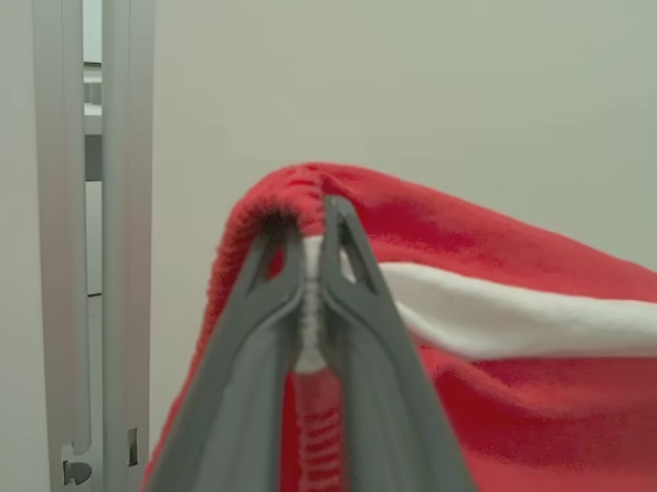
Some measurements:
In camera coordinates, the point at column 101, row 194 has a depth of 15.5in.
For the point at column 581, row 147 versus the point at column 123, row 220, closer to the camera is the point at column 123, row 220.
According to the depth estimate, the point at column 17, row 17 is 13.1in from the camera.
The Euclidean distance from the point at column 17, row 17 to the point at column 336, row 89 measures 10.5in.
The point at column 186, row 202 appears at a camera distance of 17.0in.
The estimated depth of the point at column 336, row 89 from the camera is 19.2in.
